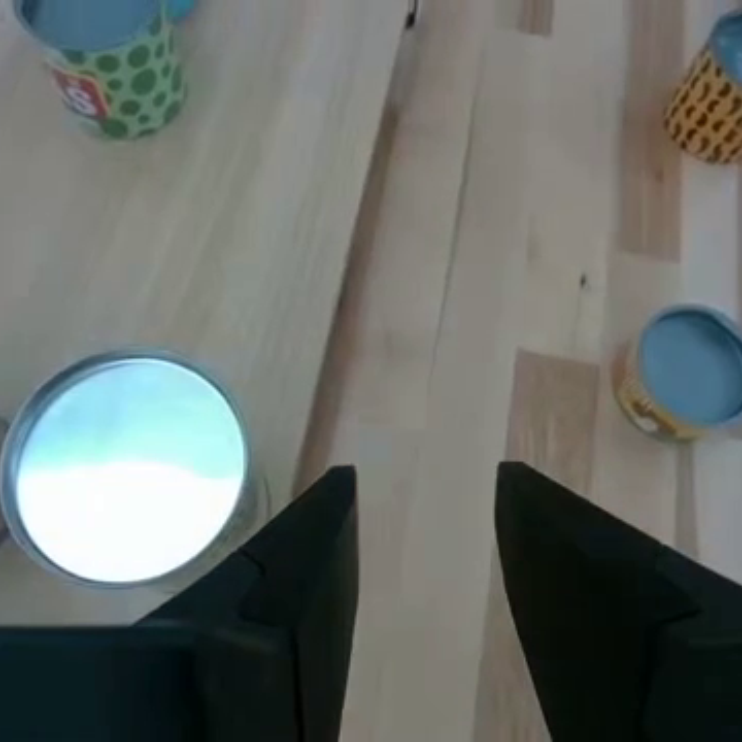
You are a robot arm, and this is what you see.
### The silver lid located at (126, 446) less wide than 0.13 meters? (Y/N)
Y

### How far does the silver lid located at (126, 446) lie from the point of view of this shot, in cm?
18.9

